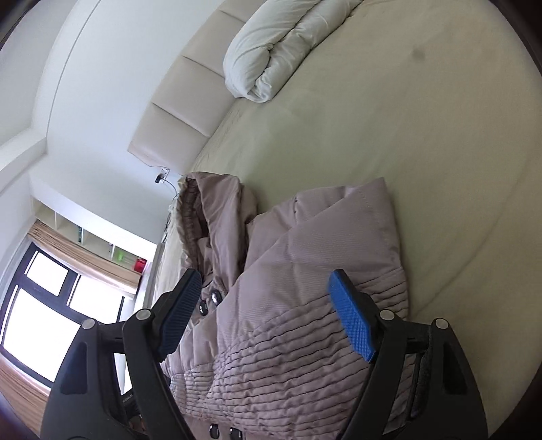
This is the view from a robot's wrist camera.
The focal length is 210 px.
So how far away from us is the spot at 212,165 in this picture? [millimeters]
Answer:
It's about 818 mm away.
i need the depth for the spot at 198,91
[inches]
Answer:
Around 48.3 in.
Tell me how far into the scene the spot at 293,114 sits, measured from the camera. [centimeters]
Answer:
I'd say 36.6 cm.
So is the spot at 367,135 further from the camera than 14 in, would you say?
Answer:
no
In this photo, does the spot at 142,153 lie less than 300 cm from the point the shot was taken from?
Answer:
yes
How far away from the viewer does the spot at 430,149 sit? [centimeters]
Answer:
Close to 11.3 cm.
